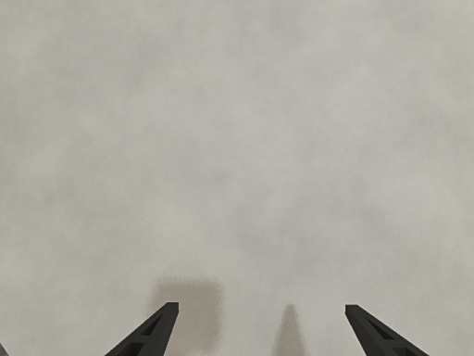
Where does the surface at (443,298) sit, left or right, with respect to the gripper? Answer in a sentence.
Horizontally, the surface at (443,298) is offset from the gripper to the right.
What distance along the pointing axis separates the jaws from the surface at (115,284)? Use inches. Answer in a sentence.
Depth-wise, along the approach, the surface at (115,284) lies in front of the fingers by 3.1 in.
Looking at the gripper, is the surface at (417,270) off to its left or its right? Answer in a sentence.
The surface at (417,270) lies to the gripper's right.
